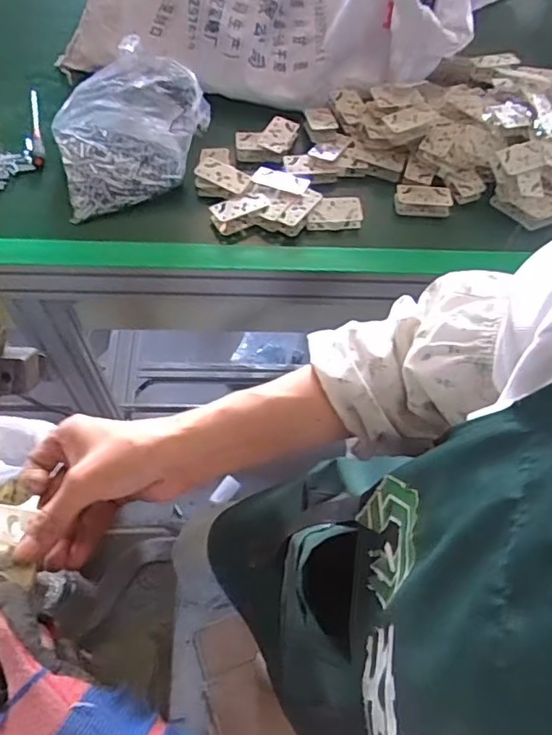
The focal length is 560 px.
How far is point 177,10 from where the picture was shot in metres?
0.90

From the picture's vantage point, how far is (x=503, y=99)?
90.9 centimetres

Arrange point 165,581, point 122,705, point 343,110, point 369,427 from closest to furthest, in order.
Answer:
point 122,705 → point 369,427 → point 343,110 → point 165,581

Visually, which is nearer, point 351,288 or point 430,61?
point 351,288

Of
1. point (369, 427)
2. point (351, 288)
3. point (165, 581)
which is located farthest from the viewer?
point (165, 581)

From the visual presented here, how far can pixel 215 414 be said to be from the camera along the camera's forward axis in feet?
1.20

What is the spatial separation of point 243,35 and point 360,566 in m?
0.83

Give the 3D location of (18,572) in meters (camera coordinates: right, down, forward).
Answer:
(-0.156, 0.124, 0.340)

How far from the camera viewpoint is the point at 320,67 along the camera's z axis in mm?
906

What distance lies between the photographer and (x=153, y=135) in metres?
0.81

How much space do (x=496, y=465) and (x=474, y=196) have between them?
679 mm

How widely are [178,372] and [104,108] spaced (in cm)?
75.9

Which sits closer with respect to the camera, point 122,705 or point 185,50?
point 122,705

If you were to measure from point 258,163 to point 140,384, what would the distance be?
0.77 m

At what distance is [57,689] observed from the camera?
0.987 feet

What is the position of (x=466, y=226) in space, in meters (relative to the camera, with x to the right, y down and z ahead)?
(0.278, -0.206, 0.821)

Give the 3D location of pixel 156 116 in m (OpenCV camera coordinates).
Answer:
(-0.174, -0.367, 0.820)

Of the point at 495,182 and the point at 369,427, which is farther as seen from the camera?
the point at 495,182

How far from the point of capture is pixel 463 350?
0.35m

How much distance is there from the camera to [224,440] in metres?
0.37

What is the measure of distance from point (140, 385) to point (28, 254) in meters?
0.74

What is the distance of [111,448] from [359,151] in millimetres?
673

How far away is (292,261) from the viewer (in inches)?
30.23
